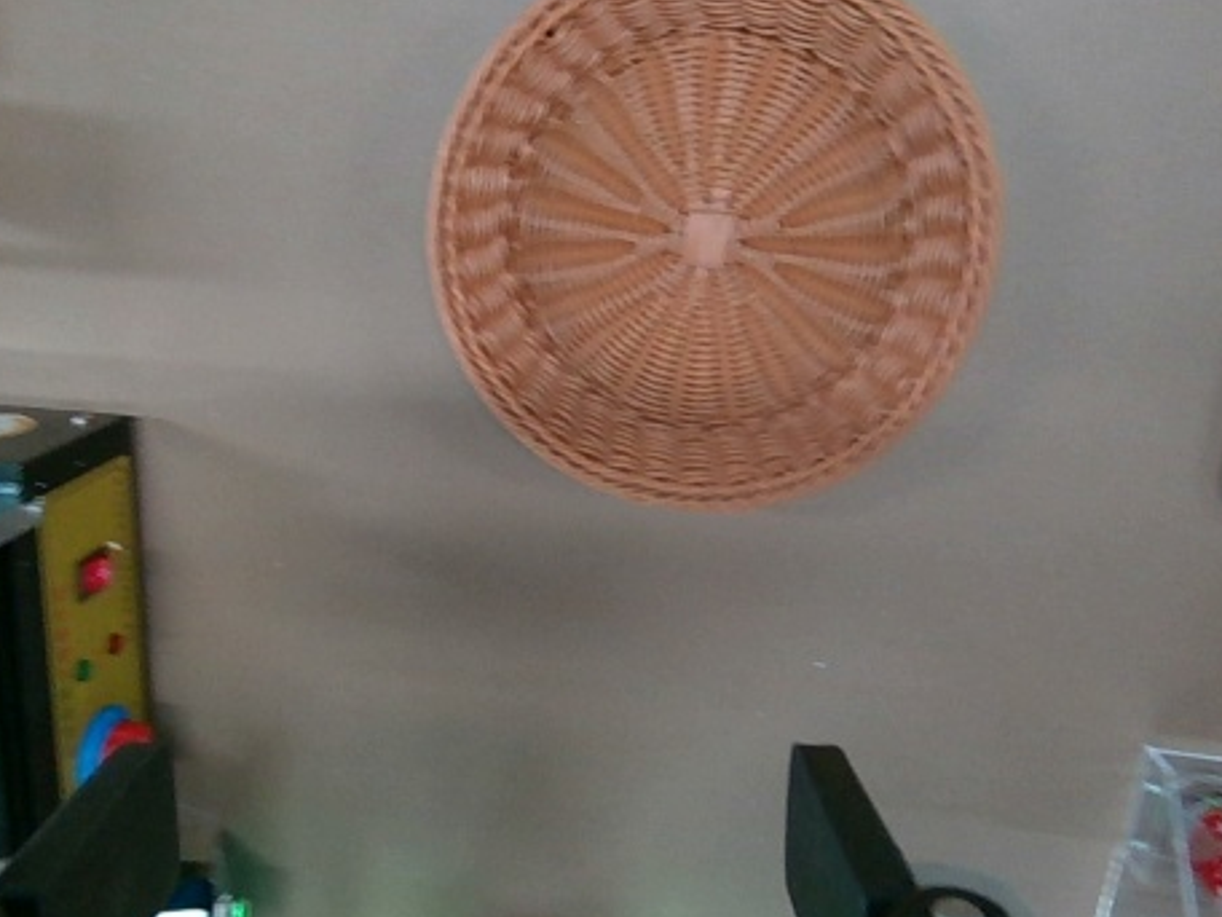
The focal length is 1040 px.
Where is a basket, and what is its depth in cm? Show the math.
Location: (716, 197)
Endpoints: (431, 209), (996, 236)
Size in pixels = √((996 - 431)² + (236 - 209)²) = 566 px
True size ≈ 29.0 cm
Distance = focal length × true size / size in pixels = 1040 × 29.0 / 566 = 53.3 cm
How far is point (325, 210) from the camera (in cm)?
61.6
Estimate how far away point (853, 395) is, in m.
0.577
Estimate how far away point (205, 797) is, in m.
0.727
